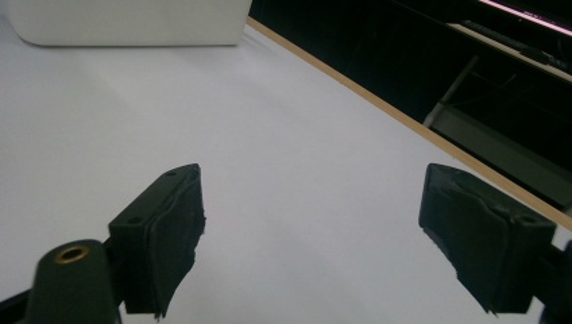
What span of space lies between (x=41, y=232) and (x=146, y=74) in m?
0.200

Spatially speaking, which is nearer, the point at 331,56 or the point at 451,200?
the point at 451,200

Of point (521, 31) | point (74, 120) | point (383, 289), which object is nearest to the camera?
point (383, 289)

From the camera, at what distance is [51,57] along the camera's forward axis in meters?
0.279

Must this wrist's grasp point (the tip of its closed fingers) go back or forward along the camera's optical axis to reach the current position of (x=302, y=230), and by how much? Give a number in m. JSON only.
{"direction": "forward", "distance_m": 0.104}

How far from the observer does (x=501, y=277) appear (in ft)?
0.223

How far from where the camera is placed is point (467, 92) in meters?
1.587

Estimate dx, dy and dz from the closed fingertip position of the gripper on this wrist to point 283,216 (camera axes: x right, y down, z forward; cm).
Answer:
(-1.0, 3.2, 10.8)

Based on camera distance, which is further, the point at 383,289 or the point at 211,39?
the point at 211,39

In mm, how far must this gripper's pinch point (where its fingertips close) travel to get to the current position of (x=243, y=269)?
93

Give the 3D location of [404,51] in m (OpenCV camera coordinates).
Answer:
(0.723, -0.672, 1.765)

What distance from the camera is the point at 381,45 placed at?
1.636m

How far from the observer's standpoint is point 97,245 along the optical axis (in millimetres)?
63

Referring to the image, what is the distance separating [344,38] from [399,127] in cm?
127.8

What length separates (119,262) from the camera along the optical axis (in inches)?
2.54

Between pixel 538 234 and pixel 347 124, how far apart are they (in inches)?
12.26

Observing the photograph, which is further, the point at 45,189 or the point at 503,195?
the point at 45,189

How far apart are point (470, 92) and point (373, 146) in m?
1.579

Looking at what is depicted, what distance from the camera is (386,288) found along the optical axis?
20.1 centimetres

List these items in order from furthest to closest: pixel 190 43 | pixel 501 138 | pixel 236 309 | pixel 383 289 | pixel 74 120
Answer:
pixel 501 138, pixel 190 43, pixel 74 120, pixel 383 289, pixel 236 309

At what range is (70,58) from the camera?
0.287m

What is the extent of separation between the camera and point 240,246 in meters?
0.189

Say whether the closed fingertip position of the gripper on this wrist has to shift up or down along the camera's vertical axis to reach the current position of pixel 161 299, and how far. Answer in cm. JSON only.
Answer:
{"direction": "down", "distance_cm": 2.4}

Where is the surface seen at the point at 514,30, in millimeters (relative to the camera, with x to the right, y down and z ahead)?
(1069, -616, 1351)

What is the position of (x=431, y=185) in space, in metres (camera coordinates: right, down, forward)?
(0.047, 0.007, 0.093)

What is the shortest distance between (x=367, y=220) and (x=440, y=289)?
7.1cm

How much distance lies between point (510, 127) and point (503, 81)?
26.9 centimetres
